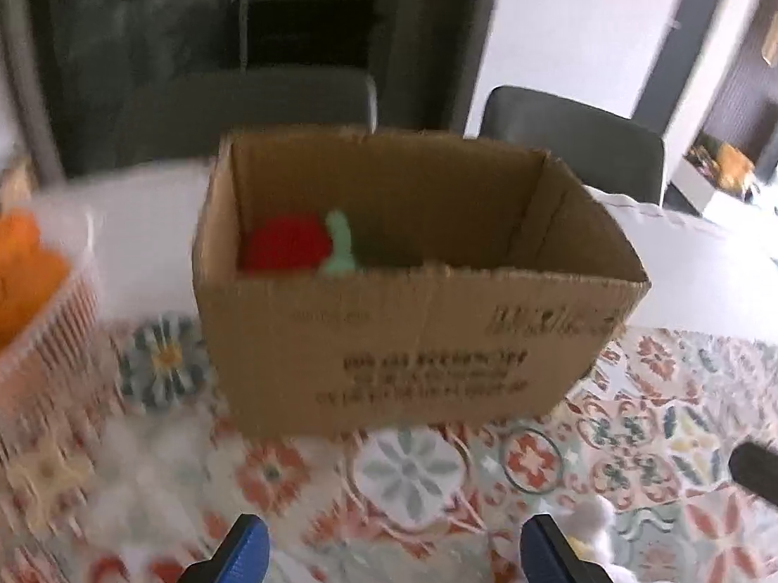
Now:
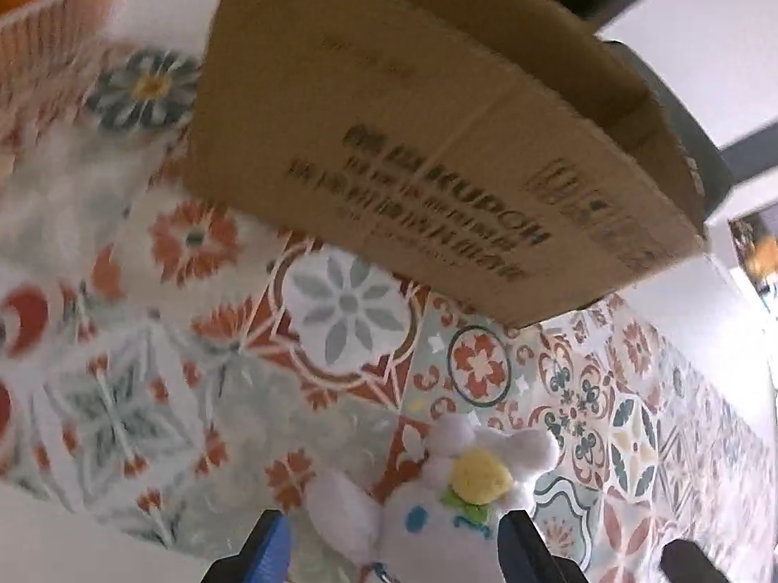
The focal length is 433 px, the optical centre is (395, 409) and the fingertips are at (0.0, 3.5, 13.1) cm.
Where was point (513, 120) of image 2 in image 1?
[452, 305]
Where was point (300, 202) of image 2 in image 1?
[337, 416]
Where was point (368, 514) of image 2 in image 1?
out of view
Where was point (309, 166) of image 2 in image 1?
[329, 393]
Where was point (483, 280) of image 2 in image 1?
[500, 400]
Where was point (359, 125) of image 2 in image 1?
[349, 356]
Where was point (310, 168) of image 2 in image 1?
[331, 394]
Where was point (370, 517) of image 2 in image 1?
out of view
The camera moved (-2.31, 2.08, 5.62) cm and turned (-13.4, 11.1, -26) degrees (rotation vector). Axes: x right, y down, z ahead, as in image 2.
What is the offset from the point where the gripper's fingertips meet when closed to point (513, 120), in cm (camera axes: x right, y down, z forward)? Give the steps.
In image 1: (452, 305)
Lens distortion: too large to triangulate
Depth ~ 12.7 cm
Right of the camera ~ 4.3 cm
Down from the camera ~ -10.4 cm
Offset = (right, down, depth) - fingertips = (4.3, -10.4, 12.7) - (0.0, 3.5, 13.1) = (4.3, -13.9, -0.4) cm
Is that point where the fingertips would close? no
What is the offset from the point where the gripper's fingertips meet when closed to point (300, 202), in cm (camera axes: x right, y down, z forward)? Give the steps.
In image 1: (337, 416)
Lens distortion: too large to triangulate
Depth ~ 19.9 cm
Right of the camera ~ -4.9 cm
Down from the camera ~ -10.5 cm
Offset = (right, down, depth) - fingertips = (-4.9, -10.5, 19.9) - (0.0, 3.5, 13.1) = (-4.9, -14.0, 6.8) cm
Is that point where the fingertips would close? no
